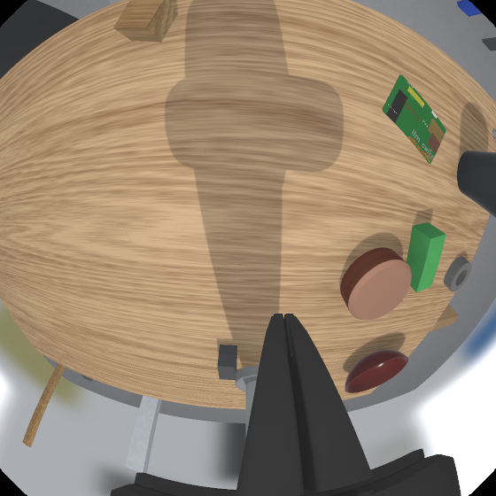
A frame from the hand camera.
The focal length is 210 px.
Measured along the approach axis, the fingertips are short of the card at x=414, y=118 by 100 millimetres.
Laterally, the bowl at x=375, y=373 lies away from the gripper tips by 252 millimetres to the right.
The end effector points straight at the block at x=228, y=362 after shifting 48 millimetres to the left and 159 millimetres down.
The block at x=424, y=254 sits 185 millimetres from the gripper's fingertips.
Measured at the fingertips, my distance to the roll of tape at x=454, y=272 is 311 millimetres.
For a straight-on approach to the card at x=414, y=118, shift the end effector 143 millimetres to the right and 144 millimetres up.
